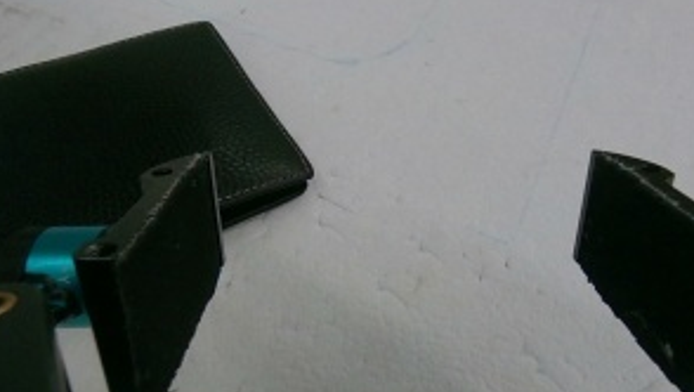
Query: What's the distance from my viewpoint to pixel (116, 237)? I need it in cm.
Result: around 8 cm
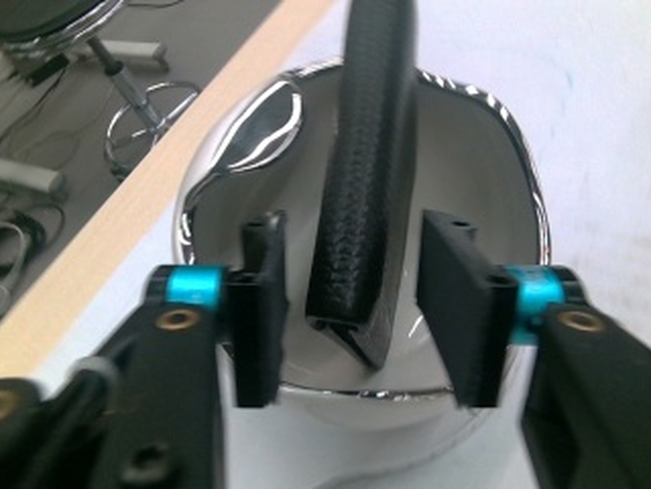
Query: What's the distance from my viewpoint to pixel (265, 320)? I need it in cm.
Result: around 8 cm
